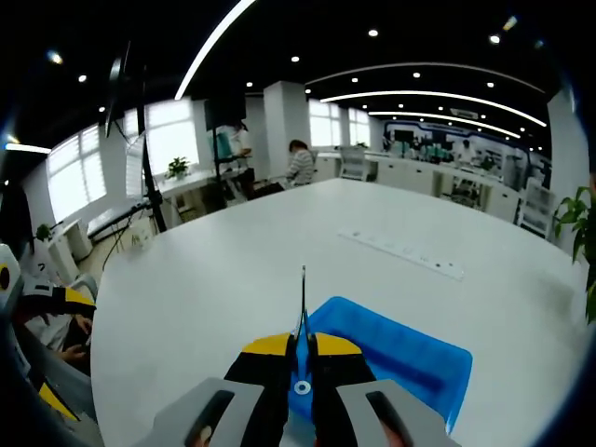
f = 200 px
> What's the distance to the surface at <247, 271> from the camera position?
34.0 cm
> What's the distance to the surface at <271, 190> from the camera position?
205.4 cm
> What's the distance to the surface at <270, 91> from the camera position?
330.3 cm
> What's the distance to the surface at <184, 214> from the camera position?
307.2 cm
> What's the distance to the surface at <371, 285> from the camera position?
28.6 cm
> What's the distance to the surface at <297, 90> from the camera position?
335.3 cm
